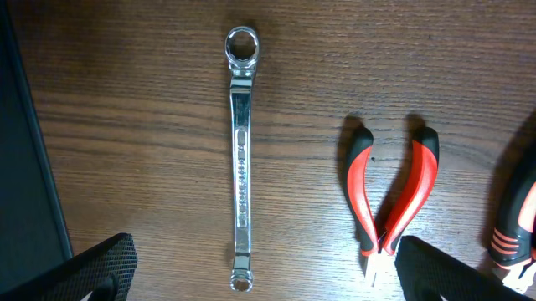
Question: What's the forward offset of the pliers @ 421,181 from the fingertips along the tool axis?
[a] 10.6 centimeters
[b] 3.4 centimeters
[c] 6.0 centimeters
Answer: [c] 6.0 centimeters

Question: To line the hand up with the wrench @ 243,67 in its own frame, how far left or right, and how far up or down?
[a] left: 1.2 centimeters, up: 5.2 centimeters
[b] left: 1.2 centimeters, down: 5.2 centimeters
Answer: [a] left: 1.2 centimeters, up: 5.2 centimeters

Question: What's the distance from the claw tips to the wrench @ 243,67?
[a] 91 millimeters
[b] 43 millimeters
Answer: [a] 91 millimeters

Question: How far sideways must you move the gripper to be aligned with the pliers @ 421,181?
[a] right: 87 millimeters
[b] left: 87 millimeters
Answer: [a] right: 87 millimeters

